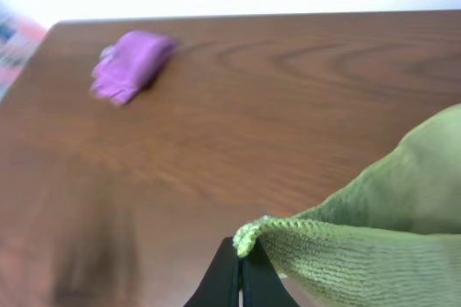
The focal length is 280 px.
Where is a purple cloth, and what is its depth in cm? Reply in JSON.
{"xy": [126, 70], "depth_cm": 52.6}
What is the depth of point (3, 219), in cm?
53.8
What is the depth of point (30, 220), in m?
0.51
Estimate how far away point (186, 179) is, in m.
0.43
